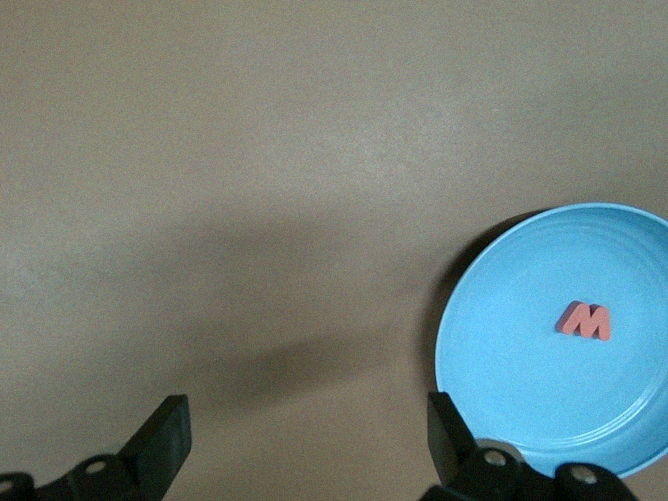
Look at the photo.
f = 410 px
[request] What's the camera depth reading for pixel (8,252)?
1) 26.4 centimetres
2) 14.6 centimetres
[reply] 1
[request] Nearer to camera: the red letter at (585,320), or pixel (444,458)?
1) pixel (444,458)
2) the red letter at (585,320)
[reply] 1
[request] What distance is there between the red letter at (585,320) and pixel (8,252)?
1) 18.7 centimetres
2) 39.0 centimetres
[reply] 2
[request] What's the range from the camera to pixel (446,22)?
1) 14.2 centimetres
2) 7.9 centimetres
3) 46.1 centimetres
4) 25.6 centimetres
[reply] 4
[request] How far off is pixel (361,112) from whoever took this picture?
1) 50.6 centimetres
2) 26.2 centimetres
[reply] 2
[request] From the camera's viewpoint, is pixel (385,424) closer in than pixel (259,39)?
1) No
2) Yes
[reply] 1
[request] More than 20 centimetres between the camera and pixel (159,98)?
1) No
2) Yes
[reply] 2
